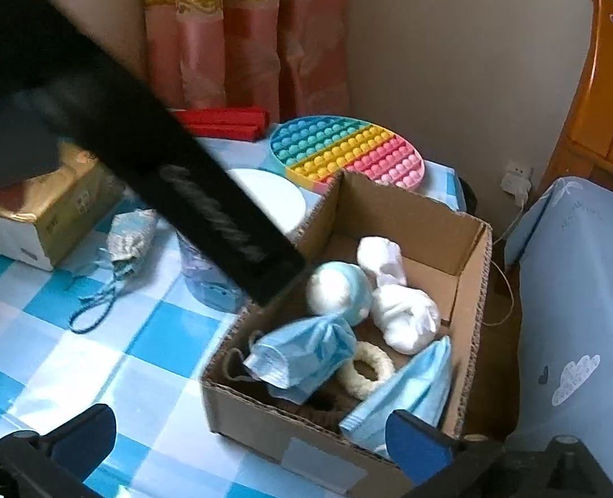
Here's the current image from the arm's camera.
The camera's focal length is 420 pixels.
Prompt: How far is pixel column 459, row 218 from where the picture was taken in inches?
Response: 13.3 in

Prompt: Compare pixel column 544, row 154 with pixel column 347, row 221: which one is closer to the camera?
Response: pixel column 347, row 221

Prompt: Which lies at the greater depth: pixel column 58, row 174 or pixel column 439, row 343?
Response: pixel column 58, row 174

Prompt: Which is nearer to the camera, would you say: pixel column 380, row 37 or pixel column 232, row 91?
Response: pixel column 232, row 91

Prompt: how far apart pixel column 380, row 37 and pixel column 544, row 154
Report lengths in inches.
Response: 22.6 in

